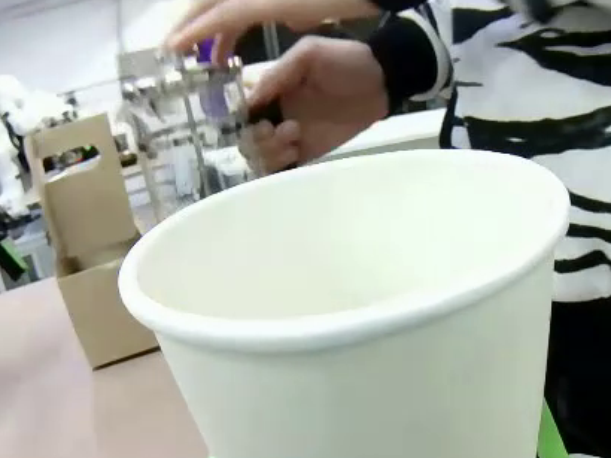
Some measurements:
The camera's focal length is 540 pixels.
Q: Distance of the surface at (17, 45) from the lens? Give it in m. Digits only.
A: 5.53
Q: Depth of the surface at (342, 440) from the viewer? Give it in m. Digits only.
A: 0.07
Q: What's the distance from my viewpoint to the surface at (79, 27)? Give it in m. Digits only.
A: 5.77
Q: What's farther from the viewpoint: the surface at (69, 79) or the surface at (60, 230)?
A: surface at (69, 79)
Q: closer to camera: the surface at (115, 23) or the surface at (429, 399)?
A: surface at (429, 399)
